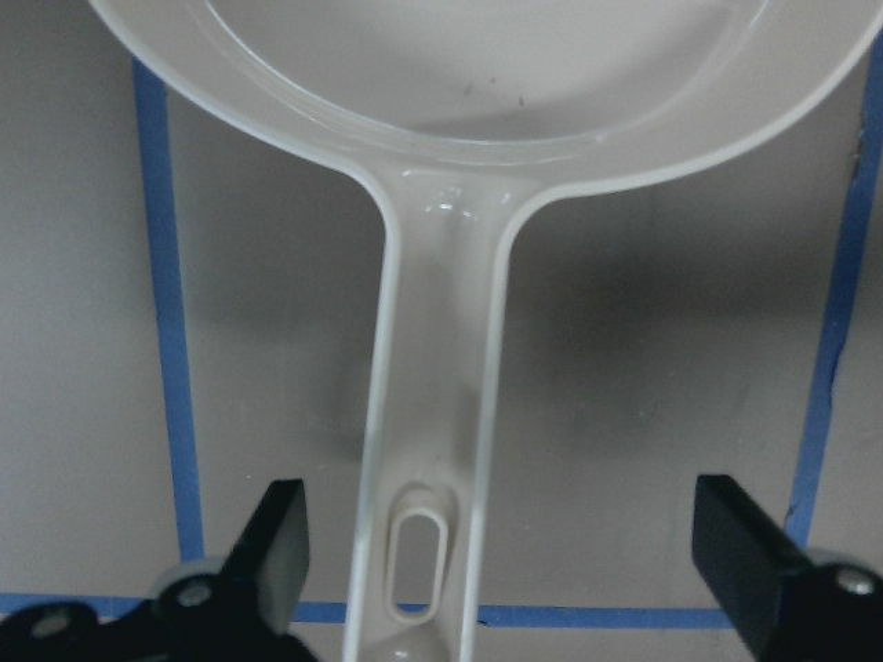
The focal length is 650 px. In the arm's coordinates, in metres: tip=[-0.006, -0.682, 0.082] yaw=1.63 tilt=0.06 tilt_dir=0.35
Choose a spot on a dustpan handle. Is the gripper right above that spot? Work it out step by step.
Dustpan handle: pixel (421, 455)
Spot straight below the gripper: (496, 464)
Gap right in the image: about -0.020 m
Gap up in the image: about 0.004 m
Image right, in the arm's axes = (cos(yaw), sin(yaw)) = (cos(1.63), sin(1.63)) = (-0.059, 0.998)
Image up, in the arm's axes = (-sin(yaw), cos(yaw)) = (-0.998, -0.059)
Move = gap right * image right + gap up * image up = -0.020 * (-0.059, 0.998) + 0.004 * (-0.998, -0.059) = (-0.003, -0.020) m
New position = tip + move = (-0.006, -0.682) + (-0.003, -0.020) = (-0.009, -0.702) m
Distance to move = sqrt((-0.003)^2 + (-0.020)^2) = 0.02022 m
Lined up (within 0.02 m)? 0.02022 >= 0.02, so no
